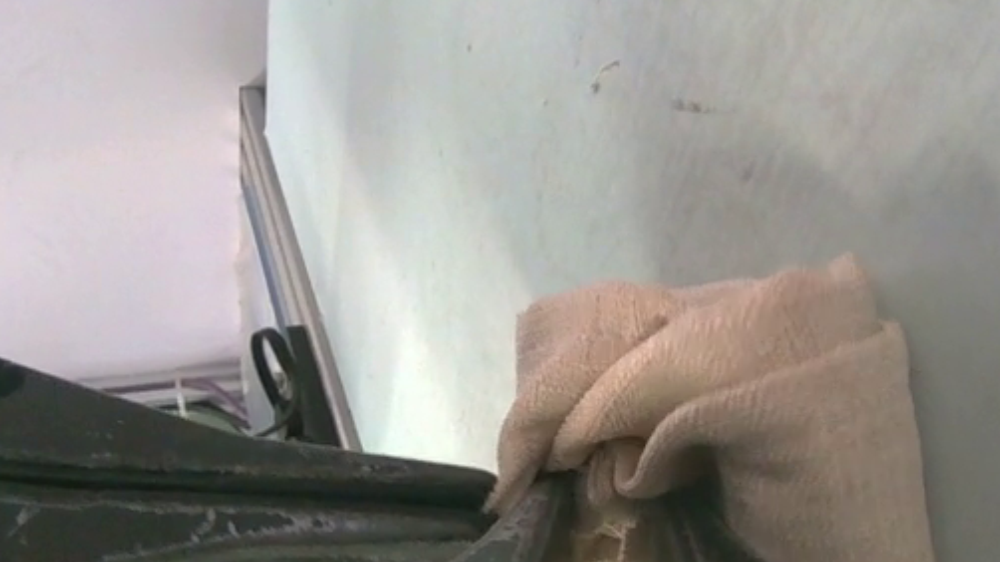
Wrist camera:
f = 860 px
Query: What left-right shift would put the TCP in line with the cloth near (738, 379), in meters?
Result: 0.017 m right
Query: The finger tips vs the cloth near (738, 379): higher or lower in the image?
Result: lower
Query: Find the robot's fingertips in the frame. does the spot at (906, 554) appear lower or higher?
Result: lower
